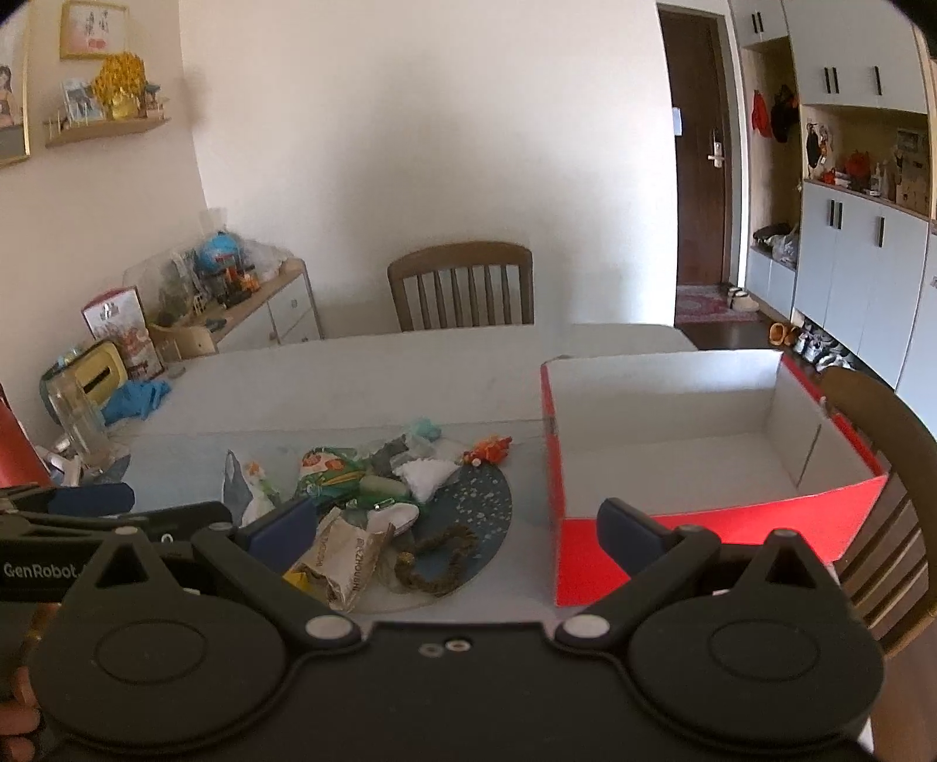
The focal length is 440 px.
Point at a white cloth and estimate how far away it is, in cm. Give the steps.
Pixel: (425, 475)
Endpoints: (415, 460), (441, 486)
Span in the image = sqrt((441 - 415)**2 + (486 - 460)**2) = 37 px
Physical span ~ 3.9 cm
Depth = focal length * physical span / span in the image = 440 * 3.9 / 37 = 46.4 cm
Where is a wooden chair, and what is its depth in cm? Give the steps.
Pixel: (463, 284)
Endpoints: (390, 289), (533, 281)
Span in the image = sqrt((533 - 390)**2 + (289 - 281)**2) = 143 px
Physical span ~ 44.3 cm
Depth = focal length * physical span / span in the image = 440 * 44.3 / 143 = 136.3 cm
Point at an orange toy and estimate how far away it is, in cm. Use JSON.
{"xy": [489, 449], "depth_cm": 47.5}
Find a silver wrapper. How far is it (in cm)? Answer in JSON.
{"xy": [343, 557], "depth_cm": 34.0}
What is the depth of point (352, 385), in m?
0.67
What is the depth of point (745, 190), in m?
2.27
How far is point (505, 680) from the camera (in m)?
0.05
